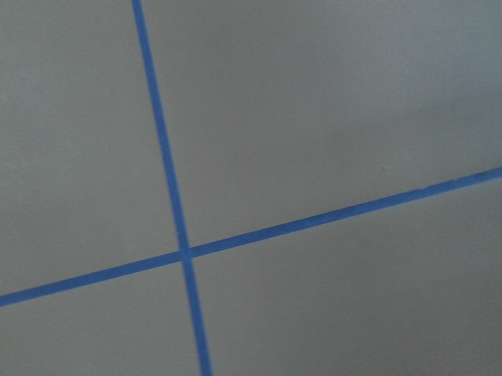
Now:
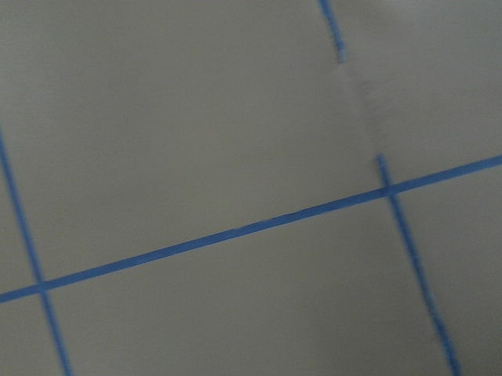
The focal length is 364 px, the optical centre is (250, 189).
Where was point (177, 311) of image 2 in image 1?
[353, 284]
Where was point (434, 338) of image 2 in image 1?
out of view
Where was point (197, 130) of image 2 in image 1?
[370, 84]
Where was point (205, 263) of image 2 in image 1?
[385, 228]
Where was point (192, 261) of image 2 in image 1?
[369, 225]
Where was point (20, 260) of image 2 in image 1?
[161, 222]
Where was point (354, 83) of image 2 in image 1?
out of view
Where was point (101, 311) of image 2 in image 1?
[259, 283]
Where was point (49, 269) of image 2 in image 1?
[197, 235]
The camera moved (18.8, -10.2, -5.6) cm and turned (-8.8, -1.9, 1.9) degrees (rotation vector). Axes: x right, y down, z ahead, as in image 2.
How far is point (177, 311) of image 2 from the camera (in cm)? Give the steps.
Same point in image 1: (353, 284)
Lens distortion: small
With the camera's turn undone = (353, 284) rotated by (8.8, 1.9, -1.9) degrees = (365, 223)
Parallax in x = 365 - 177 = 188 px
Pixels from centre = 365 - 250 = 115 px
Depth = (focal length * move right - pixels from centre * move ahead) / parallax = (364 * 18.8 - 115 * (-5.6)) / 188 = (6843.2 - (-644)) / 188 = 7487.2 / 188 = 39.8 cm
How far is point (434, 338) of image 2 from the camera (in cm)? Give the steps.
Same point in image 1: out of view, so can't triangulate
Depth ≈ 37.6 cm
